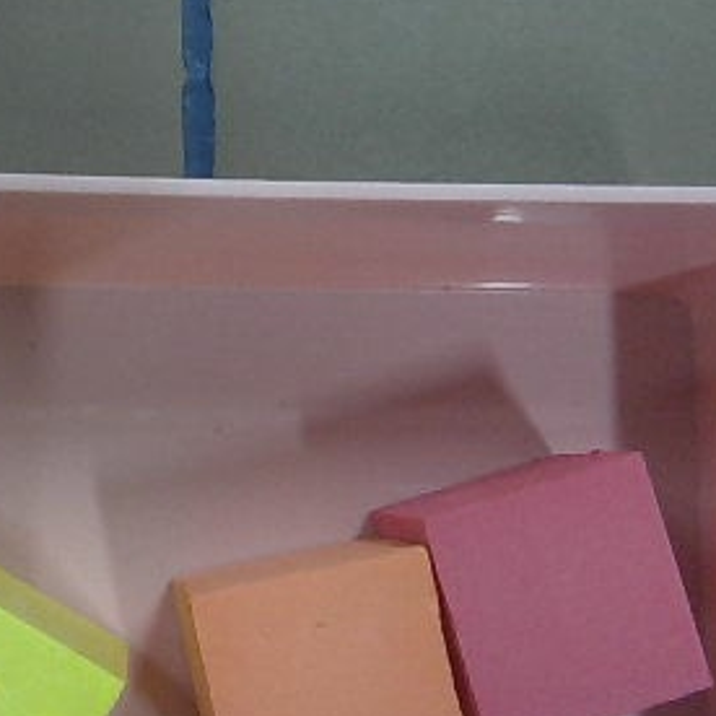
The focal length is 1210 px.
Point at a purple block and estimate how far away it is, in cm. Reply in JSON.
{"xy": [566, 613], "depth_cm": 30.9}
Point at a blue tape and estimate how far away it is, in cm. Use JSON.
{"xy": [198, 107], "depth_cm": 37.8}
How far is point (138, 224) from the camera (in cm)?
29.8
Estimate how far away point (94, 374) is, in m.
0.364
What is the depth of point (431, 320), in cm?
37.4
